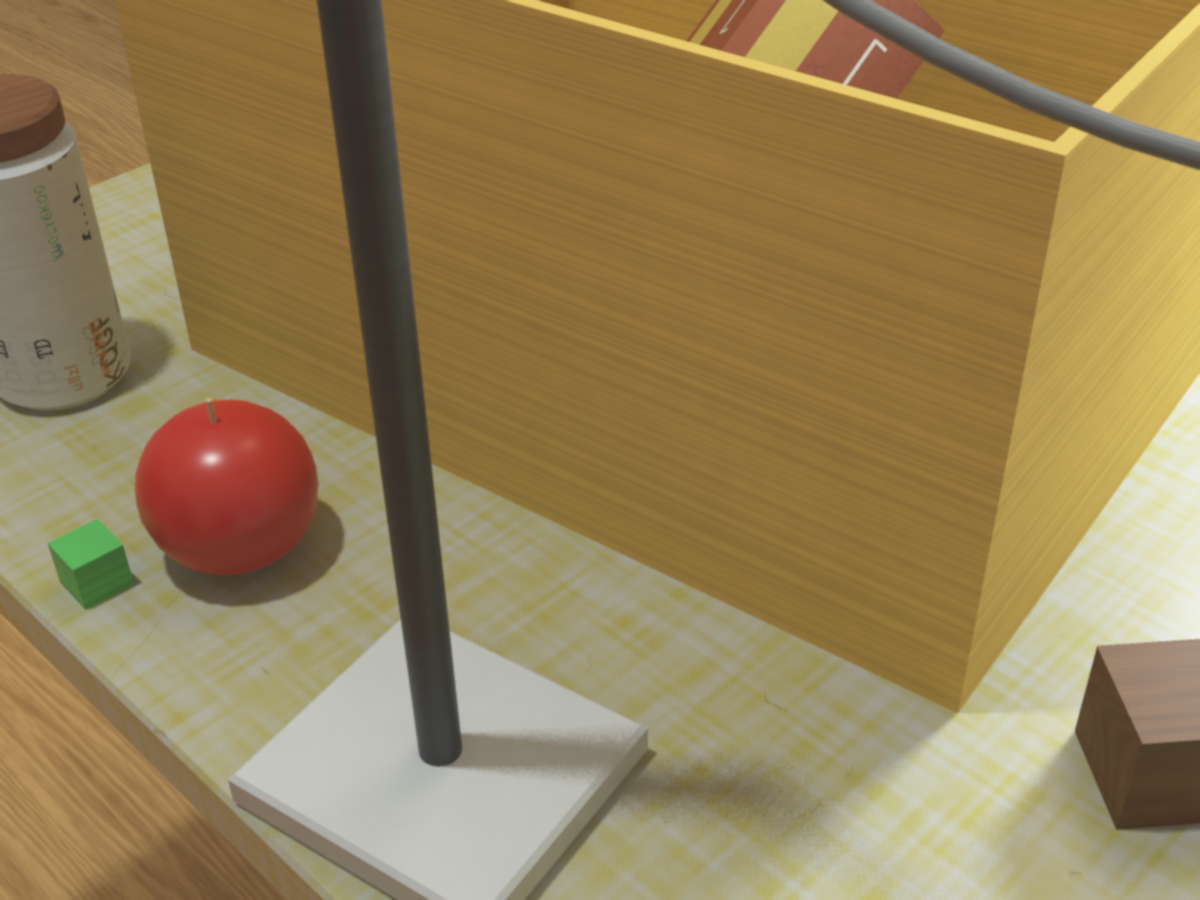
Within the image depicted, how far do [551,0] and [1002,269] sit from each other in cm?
48.6

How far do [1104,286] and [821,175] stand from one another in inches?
4.24

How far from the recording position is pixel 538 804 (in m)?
0.49

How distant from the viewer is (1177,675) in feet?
1.63

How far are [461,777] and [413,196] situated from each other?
21.7 cm

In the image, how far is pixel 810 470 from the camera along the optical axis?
523 mm

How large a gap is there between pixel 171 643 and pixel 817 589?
0.24 meters

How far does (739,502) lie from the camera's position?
1.816 feet

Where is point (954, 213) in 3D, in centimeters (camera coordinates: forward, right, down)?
(43.6, 10.2, -6.8)

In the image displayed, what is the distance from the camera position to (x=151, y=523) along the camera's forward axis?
0.57 m

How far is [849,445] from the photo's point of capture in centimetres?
50.6

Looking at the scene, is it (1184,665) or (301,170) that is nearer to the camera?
(1184,665)

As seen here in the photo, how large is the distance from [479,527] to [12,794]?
32.80 inches

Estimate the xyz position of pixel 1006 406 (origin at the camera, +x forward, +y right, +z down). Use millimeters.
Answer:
(460, 123, -13)

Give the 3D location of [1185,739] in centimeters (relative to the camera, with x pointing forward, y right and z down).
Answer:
(47.6, 18.3, 9.1)

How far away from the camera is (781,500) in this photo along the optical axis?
540 mm

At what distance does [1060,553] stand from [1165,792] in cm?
12.0

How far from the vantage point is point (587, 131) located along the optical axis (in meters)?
0.50

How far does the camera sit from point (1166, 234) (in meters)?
0.54

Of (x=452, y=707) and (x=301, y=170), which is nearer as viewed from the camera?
(x=452, y=707)
